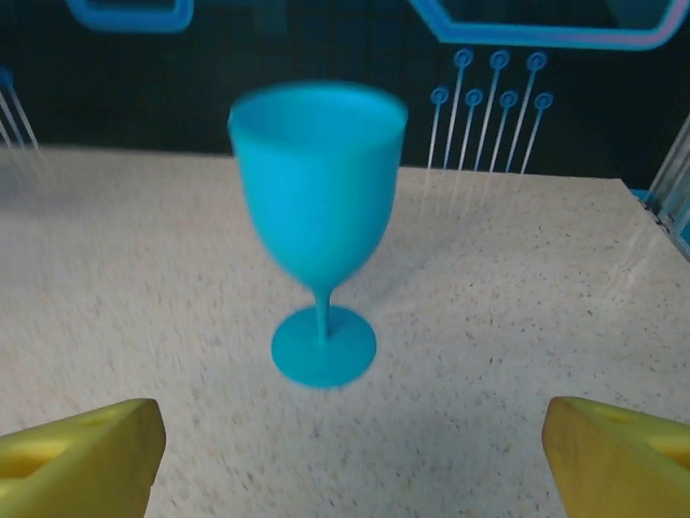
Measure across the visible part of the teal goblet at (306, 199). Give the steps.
Real size ≈ 18.3 cm
Edge pixels: (283, 372), (322, 83)
Size in the image = sqrt((322 - 283)^2 + (372 - 83)^2) = 292 px
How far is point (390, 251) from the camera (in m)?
0.39
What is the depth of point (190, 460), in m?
0.24
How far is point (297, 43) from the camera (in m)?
0.44
